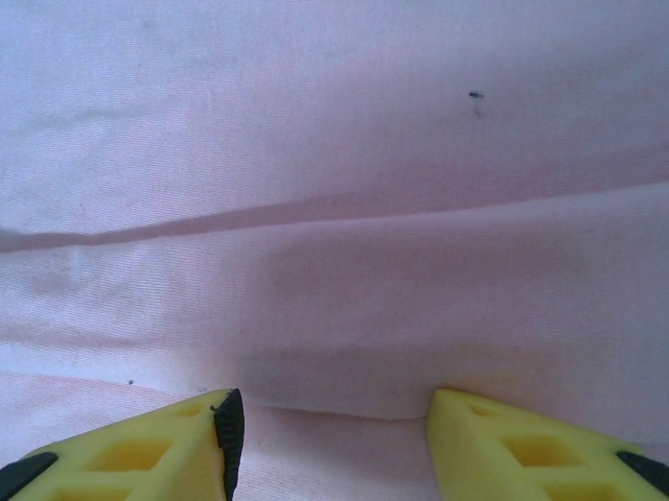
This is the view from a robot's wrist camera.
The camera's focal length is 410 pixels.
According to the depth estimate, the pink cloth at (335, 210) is 10.2 centimetres from the camera.
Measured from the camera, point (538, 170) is 8.8 centimetres away.
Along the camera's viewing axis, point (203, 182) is 11.4 centimetres out.
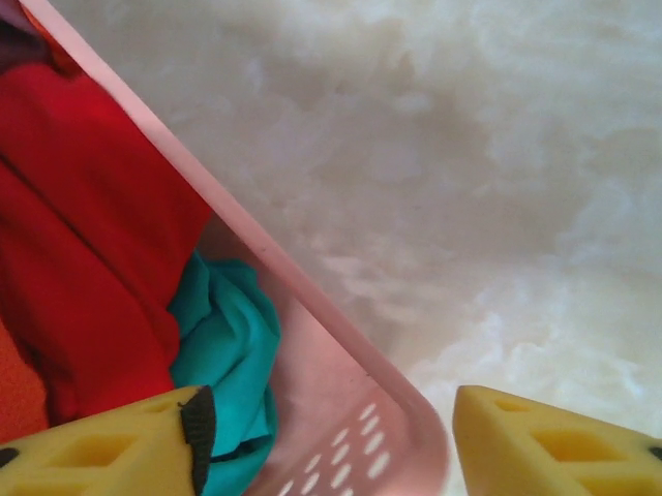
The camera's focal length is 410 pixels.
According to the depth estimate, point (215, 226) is 19.6 centimetres from the camera.
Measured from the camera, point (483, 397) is 8.2 centimetres away.
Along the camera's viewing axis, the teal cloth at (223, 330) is 16.0 centimetres out.
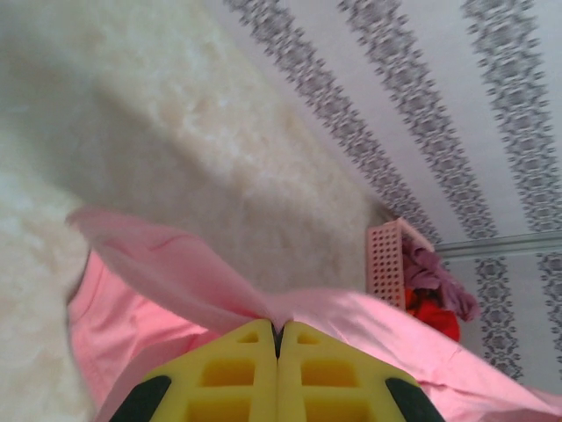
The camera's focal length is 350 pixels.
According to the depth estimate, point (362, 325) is 21.9 centimetres from the camera.
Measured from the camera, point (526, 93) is 53.2 centimetres away.
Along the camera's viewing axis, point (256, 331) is 8.4 centimetres out.
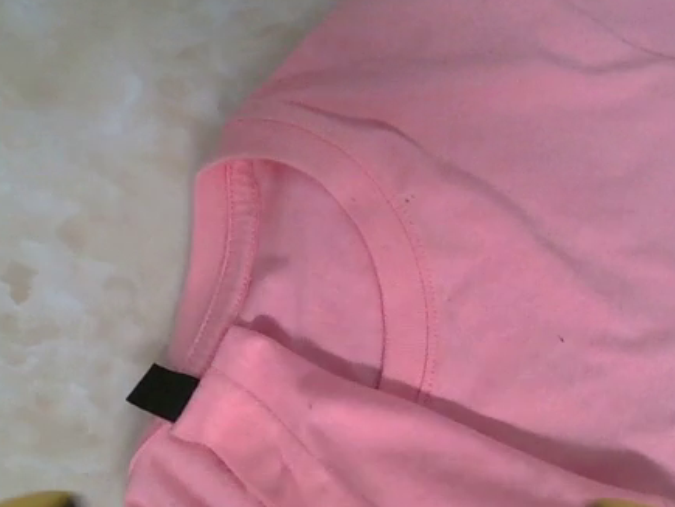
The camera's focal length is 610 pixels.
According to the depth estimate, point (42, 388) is 20.4 centimetres from the camera.
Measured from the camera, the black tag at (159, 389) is 19.7 centimetres away.
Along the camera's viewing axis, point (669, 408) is 23.3 centimetres out.
